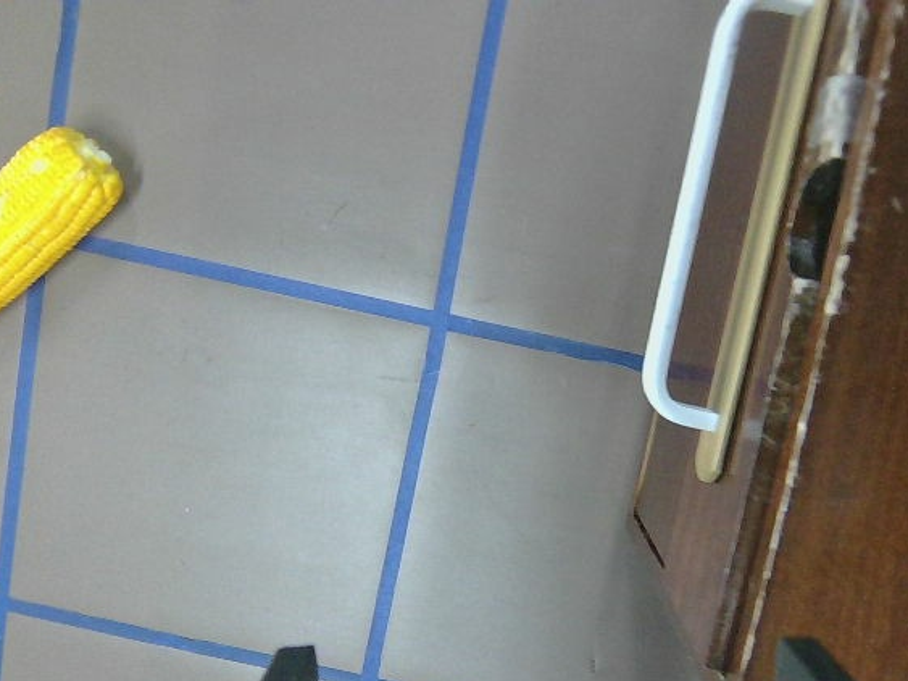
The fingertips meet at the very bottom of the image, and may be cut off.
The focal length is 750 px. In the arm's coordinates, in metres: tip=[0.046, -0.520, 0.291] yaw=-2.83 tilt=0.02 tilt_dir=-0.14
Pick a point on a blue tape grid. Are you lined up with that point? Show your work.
Blue tape grid: pixel (441, 321)
Spot straight below the gripper: (516, 434)
Gap right in the picture ≈ -0.043 m
Gap up in the picture ≈ 0.069 m
Picture right, in the arm's axes = (cos(yaw), sin(yaw)) = (cos(-2.83), sin(-2.83)) = (-0.952, -0.307)
Picture up, in the arm's axes = (-sin(yaw), cos(yaw)) = (0.307, -0.952)
Move = gap right × picture right + gap up × picture up = -0.043 × (-0.952, -0.307) + 0.069 × (0.307, -0.952) = (0.062, -0.052) m
Target = tip + move = (0.046, -0.520) + (0.062, -0.052) = (0.108, -0.572) m
Distance to move = √(0.062² + (-0.052)²) = 0.081 m
Lined up (within 0.02 m)? 0.081 ≥ 0.02, so no
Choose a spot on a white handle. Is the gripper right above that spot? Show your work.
White handle: pixel (699, 418)
Spot straight below the gripper: (516, 434)
Gap right in the picture ≈ 0.067 m
Gap up in the picture ≈ 0.032 m
Picture right, in the arm's axes = (cos(yaw), sin(yaw)) = (cos(-2.83), sin(-2.83)) = (-0.952, -0.307)
Picture up, in the arm's axes = (-sin(yaw), cos(yaw)) = (0.307, -0.952)
Move = gap right × picture right + gap up × picture up = 0.067 × (-0.952, -0.307) + 0.032 × (0.307, -0.952) = (-0.054, -0.051) m
Target = tip + move = (0.046, -0.520) + (-0.054, -0.051) = (-0.008, -0.571) m
Distance to move = √((-0.054)² + (-0.051)²) = 0.074 m
Lined up (within 0.02 m)? 0.074 ≥ 0.02, so no
